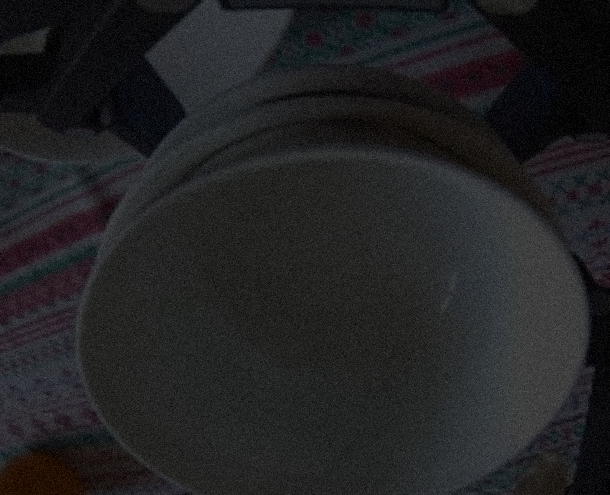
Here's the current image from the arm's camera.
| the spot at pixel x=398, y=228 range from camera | 5.5 inches. |
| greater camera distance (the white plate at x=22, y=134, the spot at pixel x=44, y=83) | The white plate at x=22, y=134. |
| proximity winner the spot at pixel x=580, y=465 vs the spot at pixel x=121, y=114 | The spot at pixel x=121, y=114. |
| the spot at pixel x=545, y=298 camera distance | 4.5 inches. |
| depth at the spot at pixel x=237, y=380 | 5.9 inches. |
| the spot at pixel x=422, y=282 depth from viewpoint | 5.8 inches. |
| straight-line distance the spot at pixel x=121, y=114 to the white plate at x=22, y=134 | 5.8 inches. |
